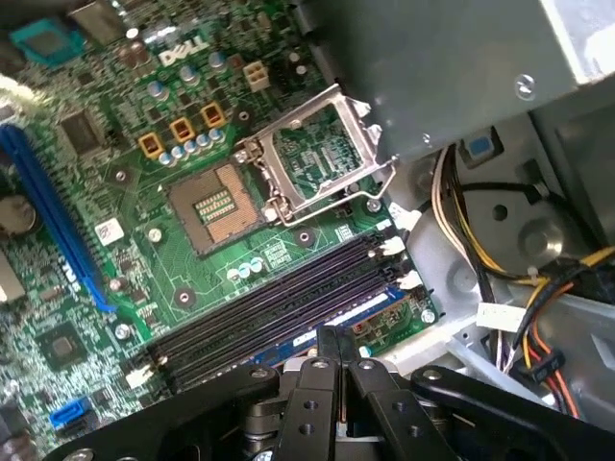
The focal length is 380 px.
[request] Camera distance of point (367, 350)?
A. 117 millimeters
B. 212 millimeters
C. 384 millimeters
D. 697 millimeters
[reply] B
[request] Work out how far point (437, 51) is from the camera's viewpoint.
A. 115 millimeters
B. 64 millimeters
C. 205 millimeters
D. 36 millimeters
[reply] A
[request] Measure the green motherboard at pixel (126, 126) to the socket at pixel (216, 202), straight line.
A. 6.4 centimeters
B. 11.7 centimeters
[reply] A
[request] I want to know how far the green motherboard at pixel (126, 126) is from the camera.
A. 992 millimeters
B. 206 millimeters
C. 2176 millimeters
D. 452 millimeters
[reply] B
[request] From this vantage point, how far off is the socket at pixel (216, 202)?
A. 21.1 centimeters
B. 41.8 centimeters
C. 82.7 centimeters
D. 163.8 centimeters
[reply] A
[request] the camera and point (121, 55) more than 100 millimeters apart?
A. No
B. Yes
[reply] B
